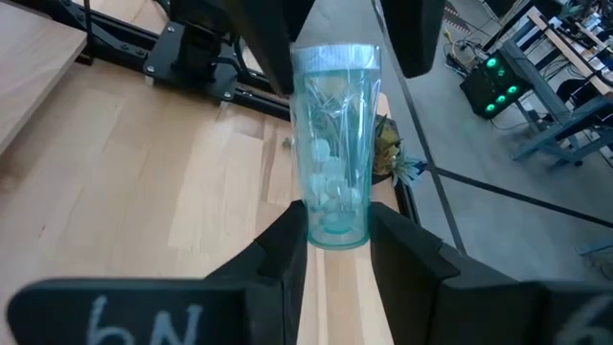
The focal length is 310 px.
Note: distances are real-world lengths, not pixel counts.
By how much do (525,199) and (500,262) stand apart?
990mm

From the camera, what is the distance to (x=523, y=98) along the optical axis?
3.377 metres

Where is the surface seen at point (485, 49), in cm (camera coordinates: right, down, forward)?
(213.3, -143.5, 363.6)

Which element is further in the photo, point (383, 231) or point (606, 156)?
point (606, 156)

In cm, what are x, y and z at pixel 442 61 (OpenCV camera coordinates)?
(171.2, -135.0, 382.6)

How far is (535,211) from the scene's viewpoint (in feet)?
8.610

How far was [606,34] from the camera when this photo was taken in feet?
8.375

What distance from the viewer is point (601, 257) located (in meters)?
2.616

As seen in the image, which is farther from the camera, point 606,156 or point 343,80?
point 606,156

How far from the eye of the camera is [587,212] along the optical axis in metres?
3.050

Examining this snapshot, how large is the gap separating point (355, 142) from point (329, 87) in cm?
1.8

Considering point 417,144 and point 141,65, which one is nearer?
point 141,65

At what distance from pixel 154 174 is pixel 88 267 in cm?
11.9

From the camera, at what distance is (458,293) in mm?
54

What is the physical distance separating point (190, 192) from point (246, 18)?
0.323 m

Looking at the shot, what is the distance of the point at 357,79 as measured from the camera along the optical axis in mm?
89

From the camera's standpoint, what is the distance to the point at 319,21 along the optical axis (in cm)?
281.9
